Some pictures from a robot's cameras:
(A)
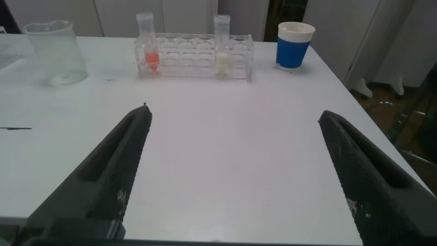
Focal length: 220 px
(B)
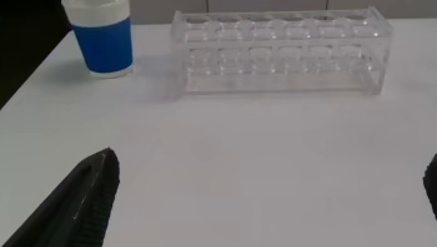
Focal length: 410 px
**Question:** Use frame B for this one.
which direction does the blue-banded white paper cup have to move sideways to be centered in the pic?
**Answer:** Right.

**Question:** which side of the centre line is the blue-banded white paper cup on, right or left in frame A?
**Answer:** Right.

